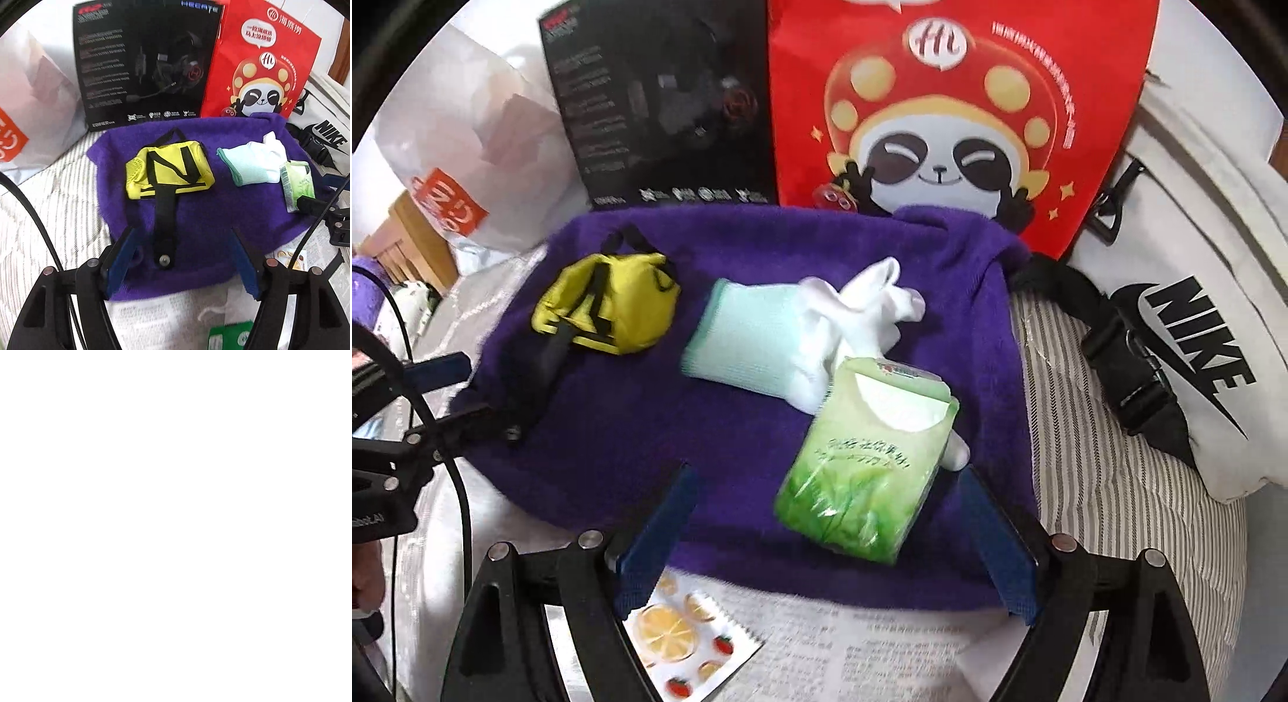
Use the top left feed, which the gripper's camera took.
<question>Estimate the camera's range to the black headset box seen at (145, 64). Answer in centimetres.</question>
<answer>Somewhere near 20.1 cm.</answer>
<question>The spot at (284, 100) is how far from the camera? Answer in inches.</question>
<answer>About 10.9 in from the camera.</answer>
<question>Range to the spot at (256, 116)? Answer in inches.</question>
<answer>About 11.1 in.</answer>
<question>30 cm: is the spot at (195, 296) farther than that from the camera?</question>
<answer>no</answer>
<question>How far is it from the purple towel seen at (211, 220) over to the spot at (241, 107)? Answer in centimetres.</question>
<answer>Looks like 22.3 cm.</answer>
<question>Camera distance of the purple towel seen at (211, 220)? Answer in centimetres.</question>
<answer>Estimated at 18.0 cm.</answer>
